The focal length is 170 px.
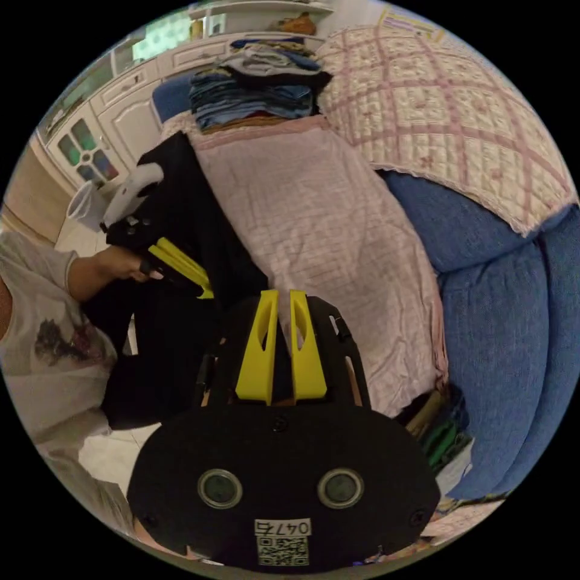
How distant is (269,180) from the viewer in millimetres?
387

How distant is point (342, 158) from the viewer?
0.404 meters

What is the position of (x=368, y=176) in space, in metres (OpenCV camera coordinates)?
(0.215, -0.336, 0.386)

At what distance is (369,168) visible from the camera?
38.1 centimetres

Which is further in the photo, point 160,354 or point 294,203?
point 294,203

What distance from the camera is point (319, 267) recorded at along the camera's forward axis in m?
0.360

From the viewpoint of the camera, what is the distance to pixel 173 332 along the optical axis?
29.4 centimetres

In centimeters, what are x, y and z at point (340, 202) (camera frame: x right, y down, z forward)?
(12.3, -23.9, 39.1)

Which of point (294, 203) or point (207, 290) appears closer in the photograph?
point (207, 290)

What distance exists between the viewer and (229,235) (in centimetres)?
31.6

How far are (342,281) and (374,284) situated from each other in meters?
0.082

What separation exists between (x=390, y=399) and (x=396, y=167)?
1.914 feet

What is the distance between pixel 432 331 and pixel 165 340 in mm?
633

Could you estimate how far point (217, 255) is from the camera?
30.4 cm

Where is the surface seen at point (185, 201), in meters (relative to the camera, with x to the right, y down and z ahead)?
(-0.253, -0.220, 0.319)

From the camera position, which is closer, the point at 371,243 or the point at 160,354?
the point at 160,354

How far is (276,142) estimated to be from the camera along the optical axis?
41.8cm

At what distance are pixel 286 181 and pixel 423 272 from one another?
42.6 centimetres

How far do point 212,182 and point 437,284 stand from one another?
26.29 inches

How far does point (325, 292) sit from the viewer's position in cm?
35.2

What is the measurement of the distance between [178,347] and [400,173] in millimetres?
666
